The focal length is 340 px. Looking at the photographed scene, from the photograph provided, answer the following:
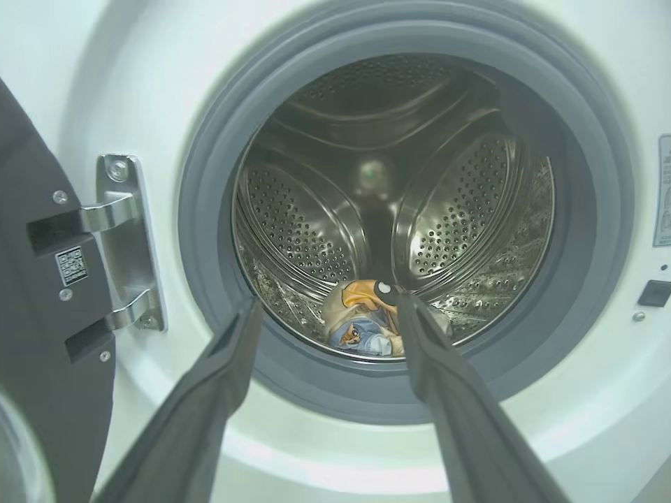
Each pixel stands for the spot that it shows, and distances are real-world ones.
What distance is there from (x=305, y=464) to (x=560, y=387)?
0.826 feet

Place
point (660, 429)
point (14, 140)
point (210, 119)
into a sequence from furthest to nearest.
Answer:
1. point (660, 429)
2. point (210, 119)
3. point (14, 140)

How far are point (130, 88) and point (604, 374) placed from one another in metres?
0.427

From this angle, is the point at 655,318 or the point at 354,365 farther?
the point at 354,365

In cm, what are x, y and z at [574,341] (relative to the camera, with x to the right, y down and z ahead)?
(19.7, 7.5, 27.9)

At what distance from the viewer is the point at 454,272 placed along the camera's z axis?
2.113 ft

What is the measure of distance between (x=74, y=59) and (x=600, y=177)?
1.086ft

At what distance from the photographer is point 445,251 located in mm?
627

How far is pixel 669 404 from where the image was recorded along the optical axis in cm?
28.3

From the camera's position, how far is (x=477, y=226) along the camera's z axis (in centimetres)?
60.0

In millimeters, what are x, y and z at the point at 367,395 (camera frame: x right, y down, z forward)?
(30, 138, 330)

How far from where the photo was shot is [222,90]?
0.205m

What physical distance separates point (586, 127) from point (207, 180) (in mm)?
246

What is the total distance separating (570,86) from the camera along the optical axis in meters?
0.195

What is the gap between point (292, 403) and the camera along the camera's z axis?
0.321 m

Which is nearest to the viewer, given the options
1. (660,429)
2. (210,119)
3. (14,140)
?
(14,140)

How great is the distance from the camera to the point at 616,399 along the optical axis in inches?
11.55

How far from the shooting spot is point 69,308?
0.197 metres

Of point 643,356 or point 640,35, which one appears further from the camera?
point 643,356

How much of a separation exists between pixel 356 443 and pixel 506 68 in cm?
33.9

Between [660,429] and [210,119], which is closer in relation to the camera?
[210,119]

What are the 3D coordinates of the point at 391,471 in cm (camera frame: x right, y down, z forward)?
(5.7, 22.3, 34.8)

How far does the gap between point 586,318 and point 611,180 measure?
11.2 centimetres
